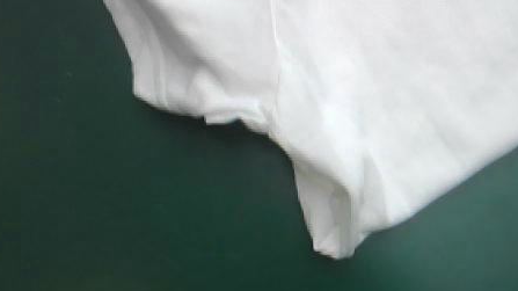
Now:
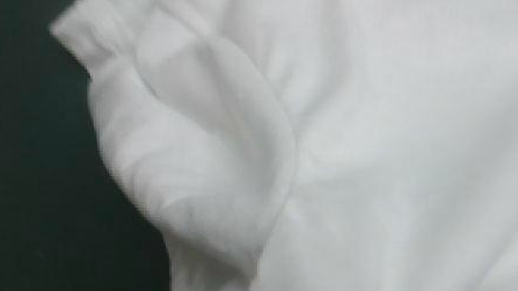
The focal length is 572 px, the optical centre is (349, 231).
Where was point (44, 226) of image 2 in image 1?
[68, 39]
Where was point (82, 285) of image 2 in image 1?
[108, 97]
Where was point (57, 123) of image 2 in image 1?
out of view
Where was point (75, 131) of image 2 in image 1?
out of view
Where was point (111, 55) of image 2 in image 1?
out of view
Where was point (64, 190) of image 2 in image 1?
[84, 3]
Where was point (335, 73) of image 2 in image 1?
out of view
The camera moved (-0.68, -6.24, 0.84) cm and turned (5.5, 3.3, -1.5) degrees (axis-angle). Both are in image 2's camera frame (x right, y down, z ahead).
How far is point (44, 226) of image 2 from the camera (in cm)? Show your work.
Match in image 1: (68, 39)
Lens distortion: small
With the camera's turn undone = (68, 39) rotated by (-5.5, -3.3, 1.5) degrees = (39, 86)
Disparity in y = 86 - 226 = -140 px
Pixels from centre = 86 - 231 = -145 px
Depth = (focal length · move down - pixels from centre · move ahead) / disparity = (572 · (-6.24) - (-145) · 0.84) / (-140) = (-3569.28 - (-121.8)) / (-140) = -3447.48 / (-140) = 24.6 cm
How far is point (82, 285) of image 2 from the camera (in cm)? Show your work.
Match in image 1: (108, 97)
Lens distortion: small
With the camera's turn undone = (108, 97) rotated by (-5.5, -3.3, 1.5) degrees = (76, 144)
Disparity in y = 144 - 285 = -141 px
Pixels from centre = 144 - 231 = -87 px
Depth = (focal length · move down - pixels from centre · move ahead) / disparity = (572 · (-6.24) - (-87) · 0.84) / (-141) = (-3569.28 - (-73.08)) / (-141) = -3496.2 / (-141) = 24.8 cm
